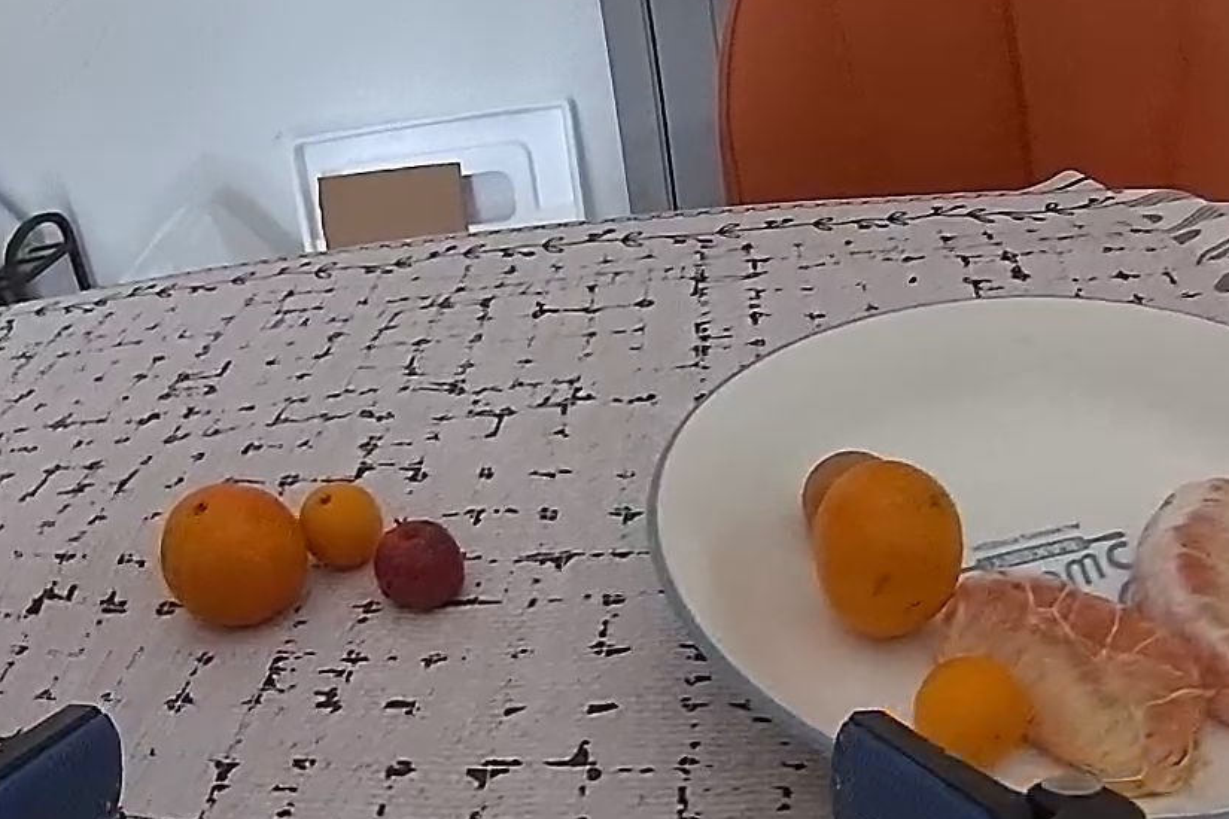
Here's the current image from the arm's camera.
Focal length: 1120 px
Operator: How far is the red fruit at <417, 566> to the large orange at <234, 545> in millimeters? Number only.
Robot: 50
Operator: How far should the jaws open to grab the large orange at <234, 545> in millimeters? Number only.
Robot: 41
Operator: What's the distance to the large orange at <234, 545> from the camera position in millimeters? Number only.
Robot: 294
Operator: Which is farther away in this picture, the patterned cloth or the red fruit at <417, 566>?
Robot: red fruit
